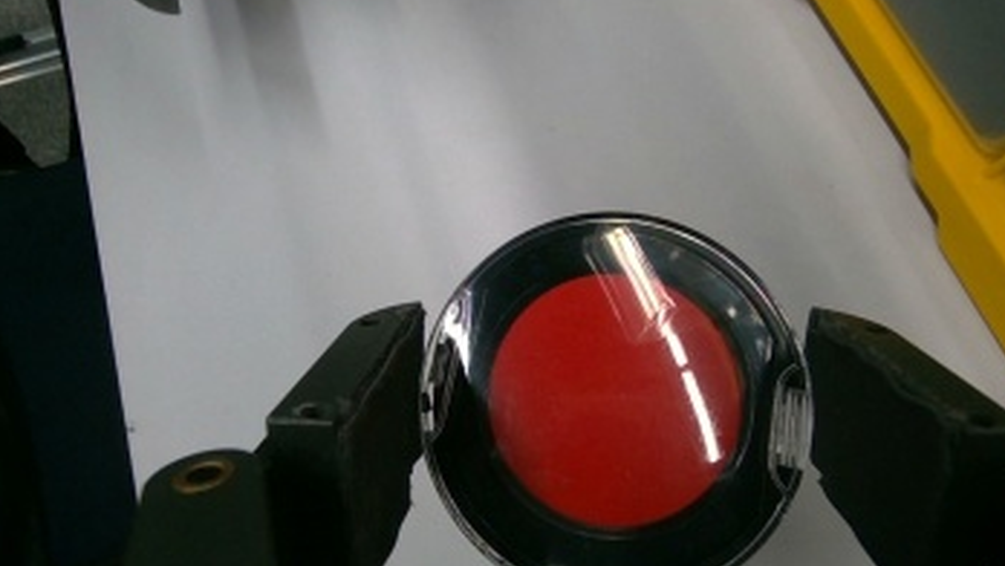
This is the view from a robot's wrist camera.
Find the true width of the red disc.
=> 1.3 inches.
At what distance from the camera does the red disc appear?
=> 3.3 inches.
